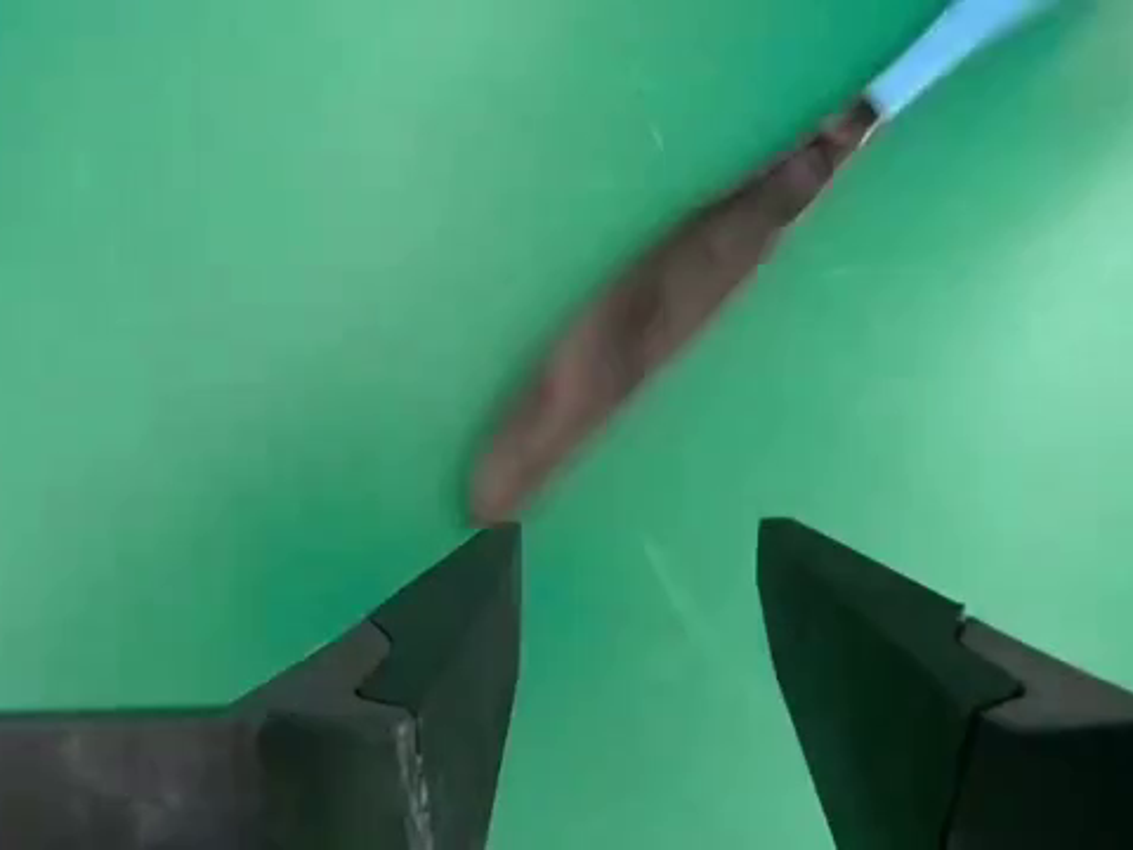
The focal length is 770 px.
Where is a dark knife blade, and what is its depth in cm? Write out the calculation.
Pixel: (638, 319)
Edge pixels: (622, 271), (691, 339)
Size in pixels = sqrt((691 - 622)^2 + (339 - 271)^2) = 97 px
Real size ≈ 2.0 cm
Depth = focal length * real size / size in pixels = 770 * 2.0 / 97 = 15.9 cm
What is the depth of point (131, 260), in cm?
12.6
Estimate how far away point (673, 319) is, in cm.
15.6
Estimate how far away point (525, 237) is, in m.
0.148
